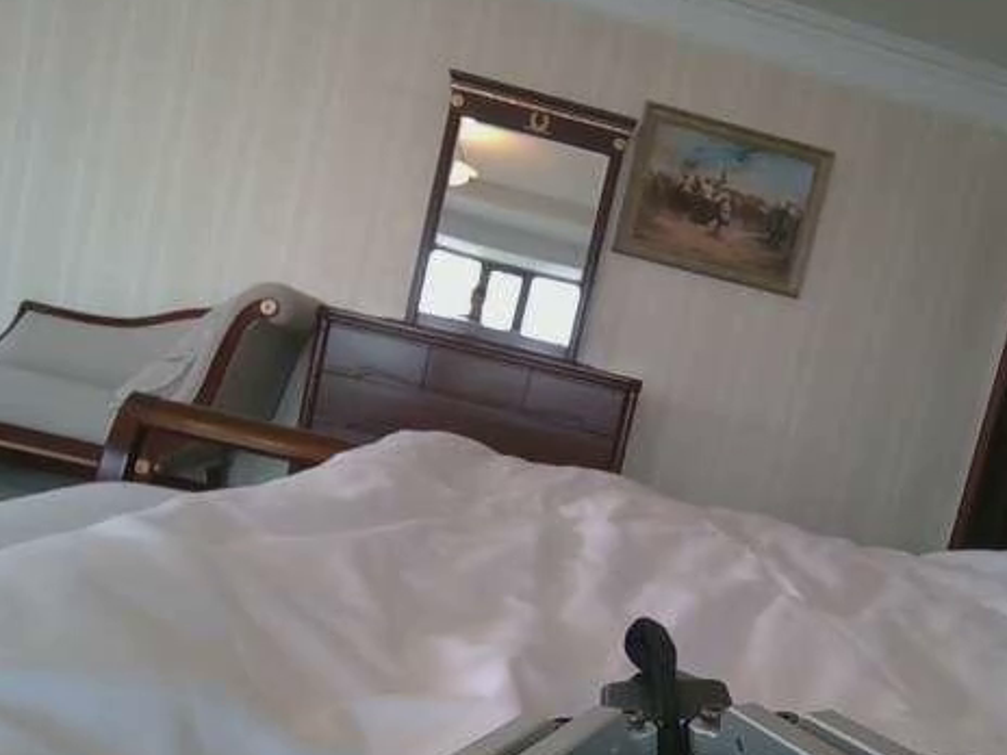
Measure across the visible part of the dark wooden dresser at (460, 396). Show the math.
Actual size: about 112.9 cm
Edge pixels: (311, 369), (627, 428)
Apparent size = sqrt((627 - 311)^2 + (428 - 369)^2) = 321 px
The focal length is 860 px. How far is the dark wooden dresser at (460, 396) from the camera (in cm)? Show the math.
Distance = focal length * actual size / apparent size = 860 * 112.9 / 321 = 302.5 cm
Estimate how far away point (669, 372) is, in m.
3.61
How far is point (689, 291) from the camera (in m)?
3.58
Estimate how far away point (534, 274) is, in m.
3.47
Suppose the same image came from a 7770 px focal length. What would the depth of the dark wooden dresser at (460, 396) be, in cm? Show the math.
Distance = focal length * actual size / apparent size = 7770 * 112.9 / 321 = 2732.8 cm
